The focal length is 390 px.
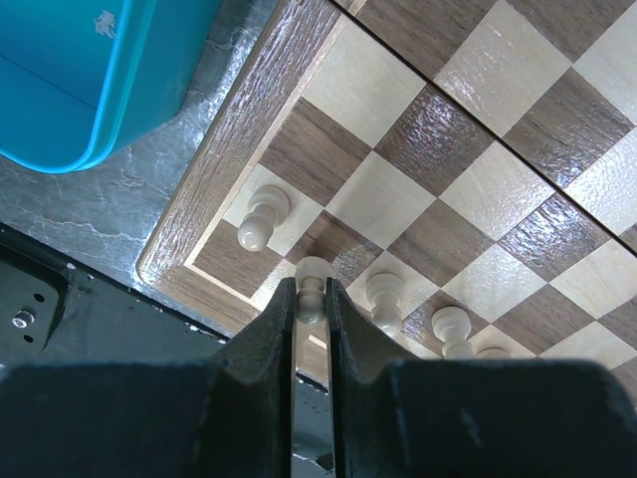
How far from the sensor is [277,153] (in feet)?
0.465

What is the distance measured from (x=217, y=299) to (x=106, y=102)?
0.103 meters

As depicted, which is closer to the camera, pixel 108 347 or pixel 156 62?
pixel 156 62

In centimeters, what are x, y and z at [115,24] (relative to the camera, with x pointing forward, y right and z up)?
(14.6, -7.6, 8.2)

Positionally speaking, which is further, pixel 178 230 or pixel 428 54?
pixel 178 230

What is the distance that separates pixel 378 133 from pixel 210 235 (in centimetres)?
8.1

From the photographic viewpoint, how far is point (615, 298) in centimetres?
15.7

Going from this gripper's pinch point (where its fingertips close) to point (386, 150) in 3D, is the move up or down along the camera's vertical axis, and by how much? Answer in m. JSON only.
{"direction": "up", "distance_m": 0.049}

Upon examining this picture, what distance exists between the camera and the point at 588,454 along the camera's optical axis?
1.18 inches

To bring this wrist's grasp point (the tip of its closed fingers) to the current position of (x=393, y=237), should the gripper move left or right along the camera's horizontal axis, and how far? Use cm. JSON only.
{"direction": "right", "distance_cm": 3.3}

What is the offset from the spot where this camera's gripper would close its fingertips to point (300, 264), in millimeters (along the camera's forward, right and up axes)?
(10, -5, 8)

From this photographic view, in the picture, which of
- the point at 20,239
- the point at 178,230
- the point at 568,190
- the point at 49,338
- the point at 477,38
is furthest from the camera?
the point at 49,338

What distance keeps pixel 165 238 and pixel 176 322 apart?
7.9 centimetres

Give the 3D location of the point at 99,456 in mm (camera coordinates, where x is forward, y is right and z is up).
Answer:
(30, -17, -17)

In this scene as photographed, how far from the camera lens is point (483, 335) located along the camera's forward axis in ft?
0.577

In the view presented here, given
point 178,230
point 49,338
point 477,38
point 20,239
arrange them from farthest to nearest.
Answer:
point 49,338
point 20,239
point 178,230
point 477,38

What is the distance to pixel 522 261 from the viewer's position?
15.3 cm

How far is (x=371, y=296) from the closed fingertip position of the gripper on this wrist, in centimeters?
2.9

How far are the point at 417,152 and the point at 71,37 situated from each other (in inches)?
5.55

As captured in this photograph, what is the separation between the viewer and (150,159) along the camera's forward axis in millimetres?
177

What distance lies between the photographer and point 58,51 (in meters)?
0.154

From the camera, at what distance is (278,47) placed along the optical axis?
12.3 centimetres

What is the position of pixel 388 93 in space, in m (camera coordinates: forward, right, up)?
(0.126, 0.023, 0.048)

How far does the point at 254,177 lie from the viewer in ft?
0.485

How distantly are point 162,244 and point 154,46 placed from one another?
8.6 centimetres

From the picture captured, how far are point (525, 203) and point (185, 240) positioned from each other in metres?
0.135
